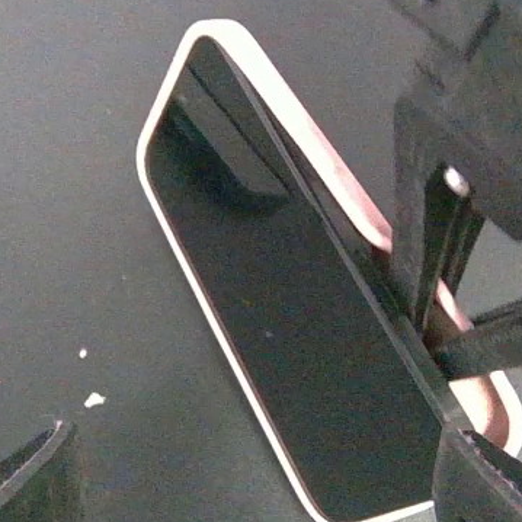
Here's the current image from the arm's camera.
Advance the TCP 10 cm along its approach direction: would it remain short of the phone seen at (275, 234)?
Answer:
no
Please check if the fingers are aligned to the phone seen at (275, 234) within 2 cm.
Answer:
yes
